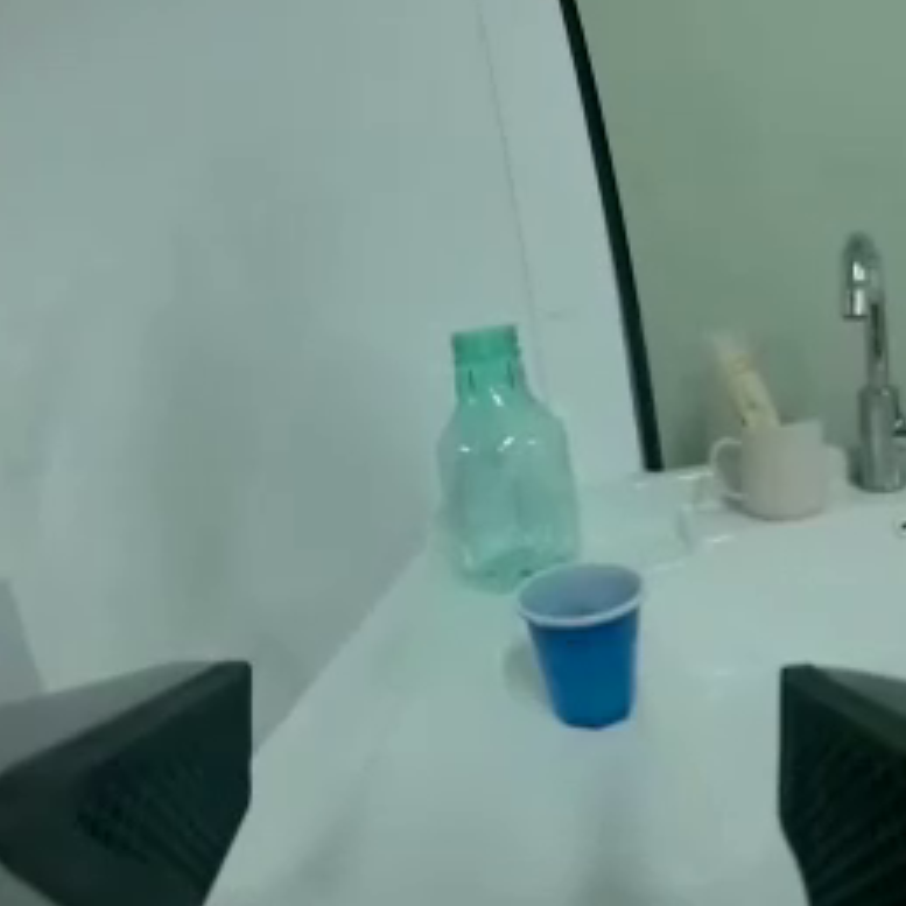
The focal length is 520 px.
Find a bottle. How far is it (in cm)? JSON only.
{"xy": [498, 456], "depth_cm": 47.5}
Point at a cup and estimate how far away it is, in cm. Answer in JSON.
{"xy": [585, 645], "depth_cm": 25.7}
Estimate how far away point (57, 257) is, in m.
0.74
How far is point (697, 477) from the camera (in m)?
0.56
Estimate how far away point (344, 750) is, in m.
0.26
